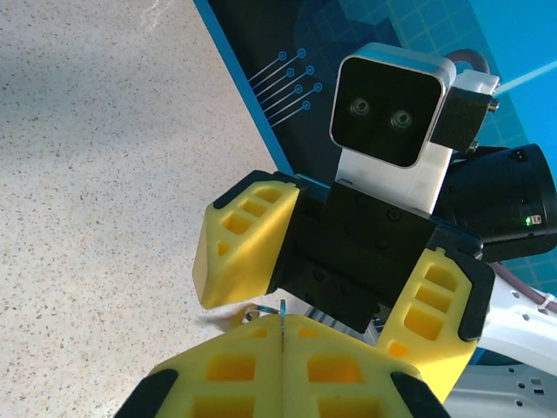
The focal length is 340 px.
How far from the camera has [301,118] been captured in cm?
71.2

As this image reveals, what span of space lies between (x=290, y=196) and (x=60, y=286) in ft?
0.966

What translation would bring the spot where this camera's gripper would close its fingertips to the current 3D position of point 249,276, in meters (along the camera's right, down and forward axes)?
(-0.014, -0.006, 0.050)

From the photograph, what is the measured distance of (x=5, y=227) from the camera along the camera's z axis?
0.312 m

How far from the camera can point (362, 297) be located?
166mm

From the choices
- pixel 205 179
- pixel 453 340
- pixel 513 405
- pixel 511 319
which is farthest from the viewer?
pixel 205 179

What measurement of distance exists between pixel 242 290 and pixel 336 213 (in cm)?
5.9

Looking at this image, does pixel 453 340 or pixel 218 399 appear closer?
pixel 218 399

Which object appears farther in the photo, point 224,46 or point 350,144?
point 224,46

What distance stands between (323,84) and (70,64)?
0.432 metres

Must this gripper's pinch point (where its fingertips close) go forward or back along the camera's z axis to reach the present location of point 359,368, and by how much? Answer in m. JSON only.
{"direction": "back", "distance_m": 0.026}

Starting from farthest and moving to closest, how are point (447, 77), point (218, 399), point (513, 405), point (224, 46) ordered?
point (224, 46), point (513, 405), point (447, 77), point (218, 399)

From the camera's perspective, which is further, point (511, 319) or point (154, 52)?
point (154, 52)

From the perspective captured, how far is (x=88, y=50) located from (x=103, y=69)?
0.029 m

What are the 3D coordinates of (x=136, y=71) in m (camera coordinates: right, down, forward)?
(-0.209, -0.201, 0.495)

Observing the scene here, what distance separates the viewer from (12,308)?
11.66 inches

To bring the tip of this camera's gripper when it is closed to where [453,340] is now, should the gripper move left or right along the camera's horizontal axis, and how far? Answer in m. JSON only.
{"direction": "right", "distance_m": 0.052}

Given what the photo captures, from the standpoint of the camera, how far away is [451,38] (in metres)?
0.541

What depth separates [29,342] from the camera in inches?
11.71

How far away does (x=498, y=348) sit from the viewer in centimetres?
27.9

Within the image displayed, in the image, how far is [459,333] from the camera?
0.103m

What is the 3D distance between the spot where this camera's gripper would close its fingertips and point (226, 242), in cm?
4.4

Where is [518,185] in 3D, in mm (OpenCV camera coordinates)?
(138, -13, 192)

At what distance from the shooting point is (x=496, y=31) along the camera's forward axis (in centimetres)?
50.7

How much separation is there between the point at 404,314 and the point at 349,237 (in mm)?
62

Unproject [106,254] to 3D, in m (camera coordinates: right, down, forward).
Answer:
(-0.191, 0.051, 0.374)

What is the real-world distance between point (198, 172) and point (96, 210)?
0.175 metres
